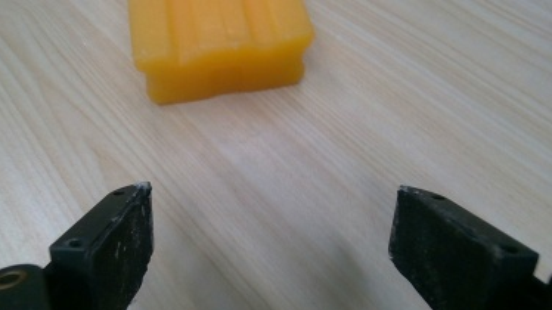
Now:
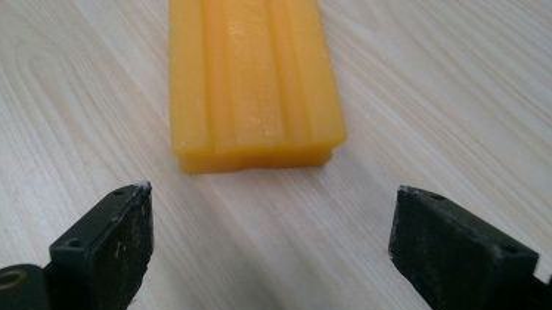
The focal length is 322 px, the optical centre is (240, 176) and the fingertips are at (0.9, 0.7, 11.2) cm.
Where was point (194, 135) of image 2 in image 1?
[155, 41]
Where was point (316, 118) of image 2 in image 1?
[277, 9]
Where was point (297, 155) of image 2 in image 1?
[267, 65]
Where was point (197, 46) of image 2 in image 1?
out of view
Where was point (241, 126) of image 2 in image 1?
[202, 27]
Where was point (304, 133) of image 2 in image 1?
[268, 29]
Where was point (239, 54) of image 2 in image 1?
out of view
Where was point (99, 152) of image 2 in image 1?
[66, 95]
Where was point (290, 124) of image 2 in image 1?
[251, 18]
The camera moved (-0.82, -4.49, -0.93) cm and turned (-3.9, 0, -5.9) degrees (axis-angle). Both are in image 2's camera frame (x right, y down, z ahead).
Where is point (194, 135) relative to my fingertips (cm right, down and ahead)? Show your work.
Match in image 1: (155, 41)
Lens distortion: small
Corrected for the turn = (155, 41) rotated by (3.9, 0, 5.9) degrees = (168, 6)
Parallax in y = 6 − 135 = -129 px
Pixels from centre = 6 − 176 = -170 px
Depth = (focal length × move down − pixels from centre × move ahead) / parallax = (322 × (-4.49) − (-170) × (-0.93)) / (-129) = (-1445.78 − 158.1) / (-129) = -1603.88 / (-129) = 12.4 cm
Right of the camera = (x − centre x) × depth / focal length = (194 − 240) × 12.4 / 322 = -1.8 cm
Down from the camera = (y − centre y) × depth / focal length = (135 − 176) × 12.4 / 322 = -1.6 cm
Offset = (right, down, depth) − fingertips = (-1.8, -1.6, 12.4) − (0.9, 0.7, 11.2) = (-2.7, -2.3, 1.2) cm
If I closed now, would that point be between the fingertips? no
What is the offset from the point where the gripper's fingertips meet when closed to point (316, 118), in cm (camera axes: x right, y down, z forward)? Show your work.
Match in image 1: (277, 9)
Lens distortion: small
Corrected for the turn = (277, 9) rotated by (3.9, 0, 5.9) degrees = (297, -15)
Parallax in y = -15 − 118 = -133 px
Pixels from centre = -15 − 176 = -191 px
Depth = (focal length × move down − pixels from centre × move ahead) / parallax = (322 × (-4.49) − (-191) × (-0.93)) / (-133) = (-1445.78 − 177.63) / (-133) = -1623.41 / (-133) = 12.2 cm
Right of the camera = (x − centre x) × depth / focal length = (316 − 240) × 12.2 / 322 = 2.9 cm
Down from the camera = (y − centre y) × depth / focal length = (118 − 176) × 12.2 / 322 = -2.2 cm
Offset = (right, down, depth) − fingertips = (2.9, -2.2, 12.2) − (0.9, 0.7, 11.2) = (2.0, -2.9, 1.0) cm
If I closed now, would that point be between the fingertips? no
